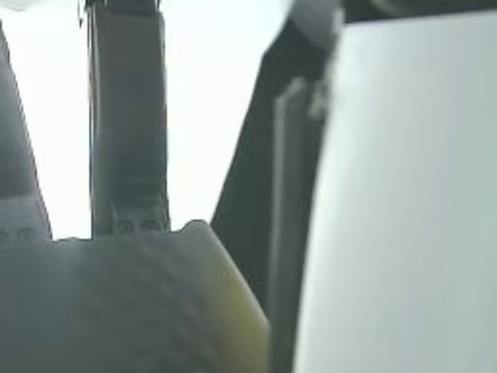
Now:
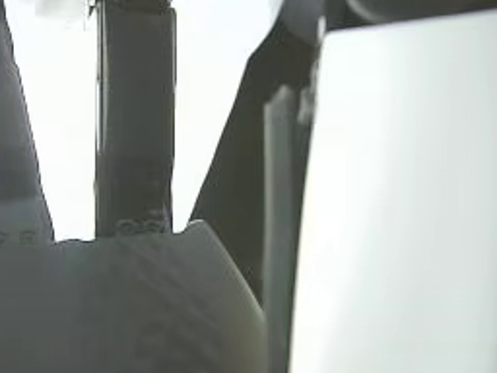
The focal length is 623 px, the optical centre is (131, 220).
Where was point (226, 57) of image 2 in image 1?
[240, 58]
